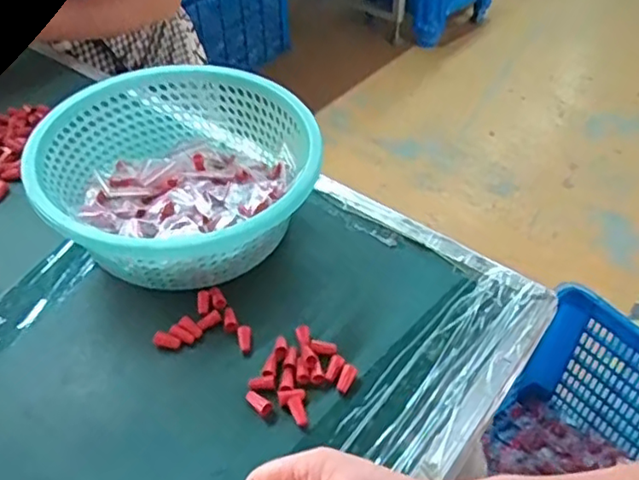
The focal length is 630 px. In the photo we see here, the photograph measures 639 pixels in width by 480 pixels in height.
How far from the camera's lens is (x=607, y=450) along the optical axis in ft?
4.033

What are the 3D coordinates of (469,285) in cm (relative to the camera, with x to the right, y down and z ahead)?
(14.3, 4.3, 59.5)

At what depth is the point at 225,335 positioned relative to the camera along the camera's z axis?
1.887 feet

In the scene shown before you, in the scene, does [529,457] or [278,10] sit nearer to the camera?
[529,457]

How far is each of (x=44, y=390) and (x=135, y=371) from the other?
0.254 feet

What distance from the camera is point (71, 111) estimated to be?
64.3 cm

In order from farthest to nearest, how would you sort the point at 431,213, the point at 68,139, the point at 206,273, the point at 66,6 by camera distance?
the point at 431,213
the point at 66,6
the point at 68,139
the point at 206,273

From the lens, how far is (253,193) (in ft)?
1.989

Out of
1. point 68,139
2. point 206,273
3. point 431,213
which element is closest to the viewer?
point 206,273

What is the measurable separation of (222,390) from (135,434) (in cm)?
7.8

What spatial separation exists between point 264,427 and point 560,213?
145.1 cm

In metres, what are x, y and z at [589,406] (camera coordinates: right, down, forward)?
(0.540, 0.333, 1.248)

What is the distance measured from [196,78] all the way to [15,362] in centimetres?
34.3

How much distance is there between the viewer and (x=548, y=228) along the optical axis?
5.508ft

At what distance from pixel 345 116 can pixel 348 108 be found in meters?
0.033

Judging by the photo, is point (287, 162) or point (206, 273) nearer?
point (206, 273)

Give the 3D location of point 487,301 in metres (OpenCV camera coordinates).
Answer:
(0.157, 0.057, 0.586)

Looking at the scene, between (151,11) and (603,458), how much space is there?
116.7 cm

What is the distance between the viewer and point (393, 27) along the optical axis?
2445mm

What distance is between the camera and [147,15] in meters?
1.025

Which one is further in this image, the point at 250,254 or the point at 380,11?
the point at 380,11

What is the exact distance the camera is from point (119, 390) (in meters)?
0.542

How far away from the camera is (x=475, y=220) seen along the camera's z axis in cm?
175.9
